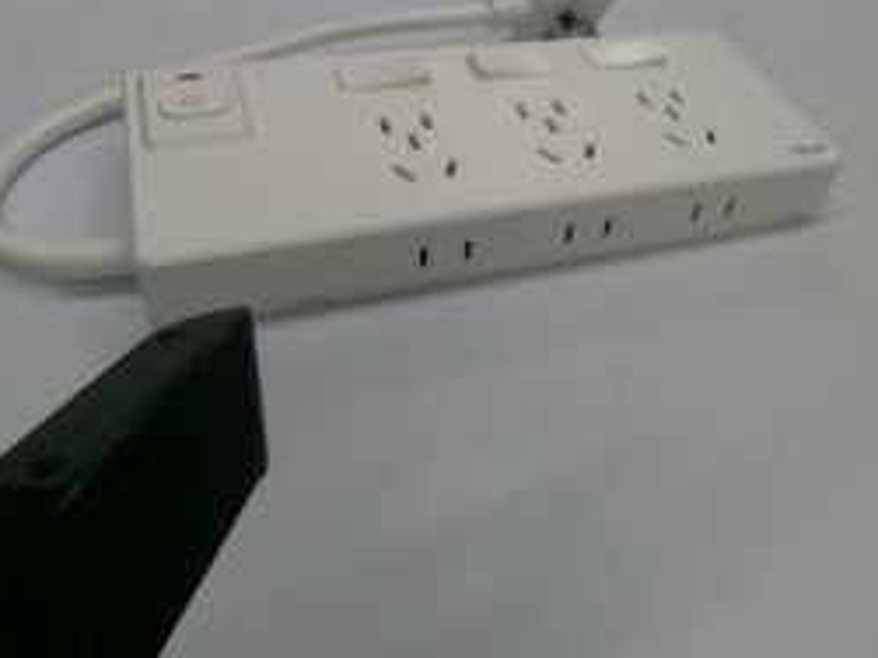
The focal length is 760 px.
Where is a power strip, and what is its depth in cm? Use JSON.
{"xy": [362, 176], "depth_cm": 20.8}
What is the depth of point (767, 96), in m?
0.27
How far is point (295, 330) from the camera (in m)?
0.20
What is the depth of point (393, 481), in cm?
17.4
